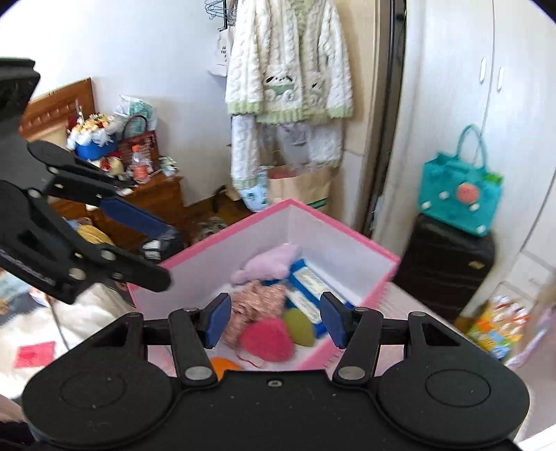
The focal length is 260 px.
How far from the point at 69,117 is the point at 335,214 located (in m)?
1.479

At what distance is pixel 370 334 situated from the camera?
0.084 meters

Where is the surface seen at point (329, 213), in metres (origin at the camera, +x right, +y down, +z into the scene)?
(0.317, -0.156, 1.474)

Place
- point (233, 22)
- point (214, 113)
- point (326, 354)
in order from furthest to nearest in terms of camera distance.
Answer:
point (214, 113)
point (233, 22)
point (326, 354)

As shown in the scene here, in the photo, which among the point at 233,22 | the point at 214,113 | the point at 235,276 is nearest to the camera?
the point at 235,276

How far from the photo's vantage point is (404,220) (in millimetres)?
1042

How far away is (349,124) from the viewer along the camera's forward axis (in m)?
1.102

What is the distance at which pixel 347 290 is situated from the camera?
0.388 metres

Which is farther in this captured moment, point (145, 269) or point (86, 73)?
point (86, 73)

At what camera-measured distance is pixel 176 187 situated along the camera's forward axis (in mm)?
1056

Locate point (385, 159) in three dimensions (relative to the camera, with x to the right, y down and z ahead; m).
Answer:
(0.479, -0.348, 1.006)

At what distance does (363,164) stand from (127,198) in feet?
3.533

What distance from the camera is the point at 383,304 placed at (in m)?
0.376

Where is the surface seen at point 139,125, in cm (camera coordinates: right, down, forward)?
(-63.5, -53.8, 100.8)

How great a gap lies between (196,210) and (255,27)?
3.790 ft

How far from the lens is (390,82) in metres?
0.630

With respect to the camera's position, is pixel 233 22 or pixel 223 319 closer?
pixel 223 319

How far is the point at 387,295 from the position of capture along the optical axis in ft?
1.277

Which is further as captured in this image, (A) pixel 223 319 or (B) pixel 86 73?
(B) pixel 86 73

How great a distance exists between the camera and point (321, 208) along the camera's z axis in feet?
4.068

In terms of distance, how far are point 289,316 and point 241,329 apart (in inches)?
2.49

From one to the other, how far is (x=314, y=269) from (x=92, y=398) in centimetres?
39.8

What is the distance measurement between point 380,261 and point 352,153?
995 mm
